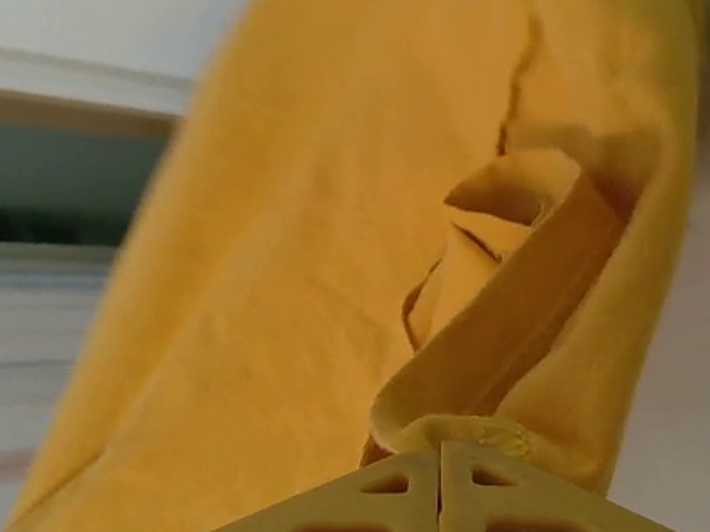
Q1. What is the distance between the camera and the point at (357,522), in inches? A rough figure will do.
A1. Its depth is about 3 inches.

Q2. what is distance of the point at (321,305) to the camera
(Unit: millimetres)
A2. Maybe 356 millimetres.

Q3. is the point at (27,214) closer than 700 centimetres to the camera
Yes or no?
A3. yes

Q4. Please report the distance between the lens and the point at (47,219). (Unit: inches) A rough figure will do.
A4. Close to 150 inches.

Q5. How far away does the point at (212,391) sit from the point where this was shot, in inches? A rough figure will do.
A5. The point at (212,391) sits about 15 inches away.

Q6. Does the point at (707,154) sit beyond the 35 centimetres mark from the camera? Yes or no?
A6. no

